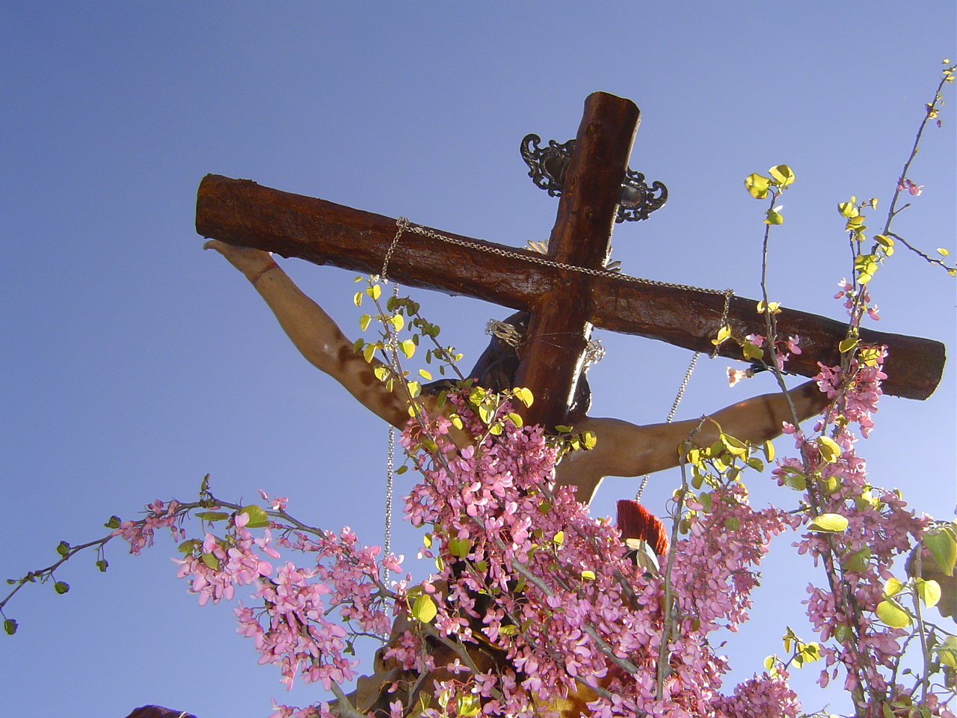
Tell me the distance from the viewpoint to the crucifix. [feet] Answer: ~8.6ft
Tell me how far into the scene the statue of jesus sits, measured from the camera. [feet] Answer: ~8.4ft
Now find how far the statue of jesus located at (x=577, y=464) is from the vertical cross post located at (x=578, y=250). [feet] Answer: ~1.7ft
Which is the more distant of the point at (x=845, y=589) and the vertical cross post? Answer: the vertical cross post
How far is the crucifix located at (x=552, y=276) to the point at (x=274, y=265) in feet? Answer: ~2.2ft
